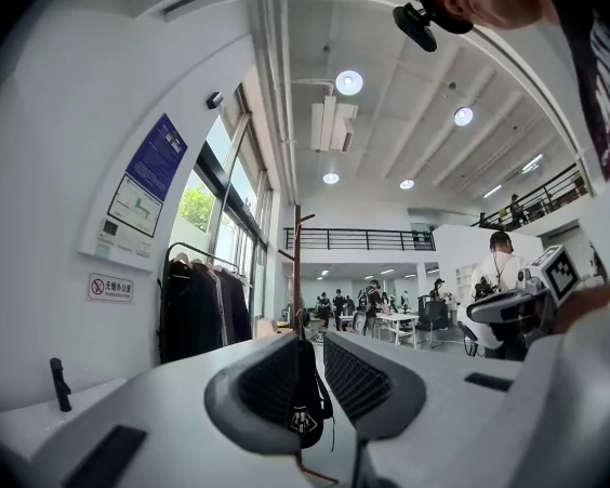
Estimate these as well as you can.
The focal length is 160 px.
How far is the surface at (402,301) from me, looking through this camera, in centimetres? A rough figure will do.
approximately 514 cm
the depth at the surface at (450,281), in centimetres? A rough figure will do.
approximately 442 cm
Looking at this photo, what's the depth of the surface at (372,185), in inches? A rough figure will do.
approximately 246 in
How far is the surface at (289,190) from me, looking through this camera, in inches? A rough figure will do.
approximately 223 in
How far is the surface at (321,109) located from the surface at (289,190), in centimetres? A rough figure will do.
approximately 291 cm
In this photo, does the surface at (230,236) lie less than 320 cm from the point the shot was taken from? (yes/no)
yes
